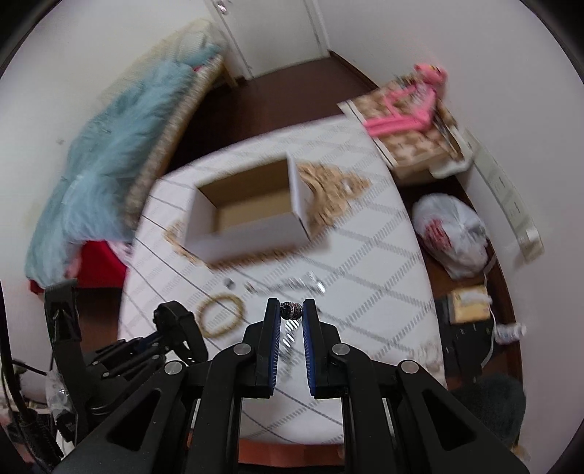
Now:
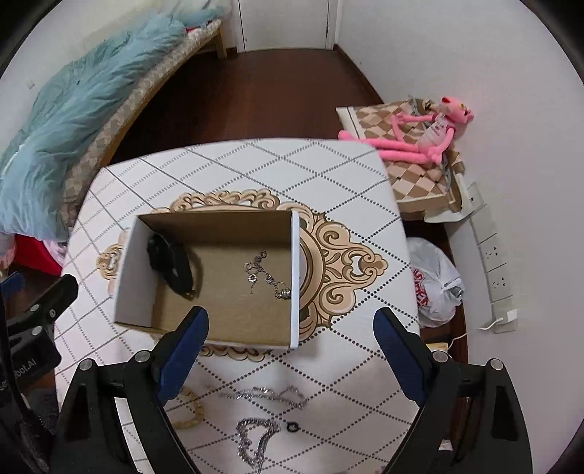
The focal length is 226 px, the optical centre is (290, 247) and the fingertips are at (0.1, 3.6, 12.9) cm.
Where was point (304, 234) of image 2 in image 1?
[308, 177]
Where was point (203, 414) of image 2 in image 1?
[244, 316]
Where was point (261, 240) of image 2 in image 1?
[278, 185]
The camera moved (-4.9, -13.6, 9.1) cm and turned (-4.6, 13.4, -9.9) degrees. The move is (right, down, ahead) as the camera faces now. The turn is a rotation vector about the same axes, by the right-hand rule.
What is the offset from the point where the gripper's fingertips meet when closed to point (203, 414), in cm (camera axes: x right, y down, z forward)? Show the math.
In image 1: (244, 316)
Lens distortion: too large to triangulate
Estimated depth ≈ 18.6 cm
Right of the camera ≈ -9.7 cm
Down from the camera ≈ 18.7 cm
Offset = (right, down, depth) - fingertips = (-9.7, 18.7, 18.6) - (0.1, 3.6, 12.9) = (-9.8, 15.1, 5.7) cm
Would the fingertips close on that exact spot? no
